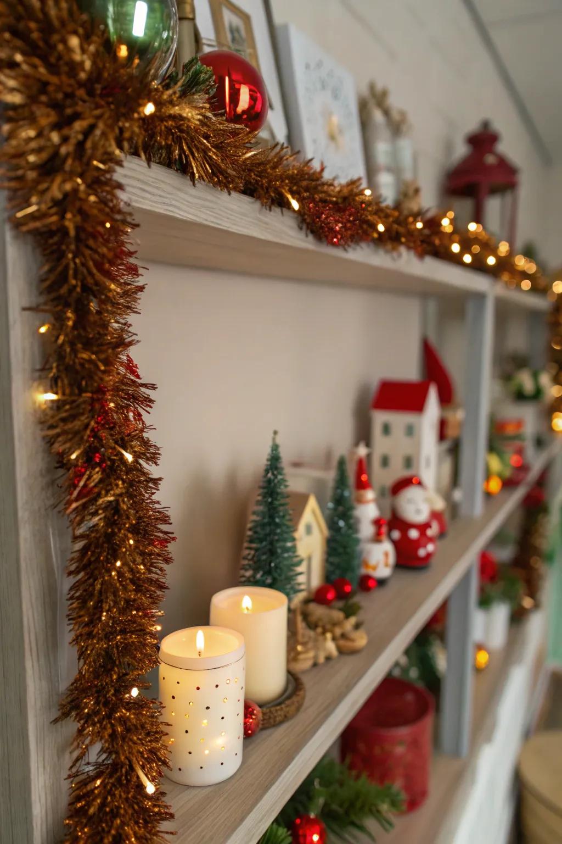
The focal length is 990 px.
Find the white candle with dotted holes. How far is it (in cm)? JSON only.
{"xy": [203, 703], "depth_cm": 68.4}
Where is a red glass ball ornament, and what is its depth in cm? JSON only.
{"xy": [237, 89], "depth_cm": 70.1}
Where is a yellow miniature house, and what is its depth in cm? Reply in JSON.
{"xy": [309, 538], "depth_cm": 90.7}
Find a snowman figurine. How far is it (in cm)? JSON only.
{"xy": [364, 498], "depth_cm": 99.9}
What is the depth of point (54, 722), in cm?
59.7
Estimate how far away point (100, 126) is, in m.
0.555
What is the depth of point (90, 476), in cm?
58.7
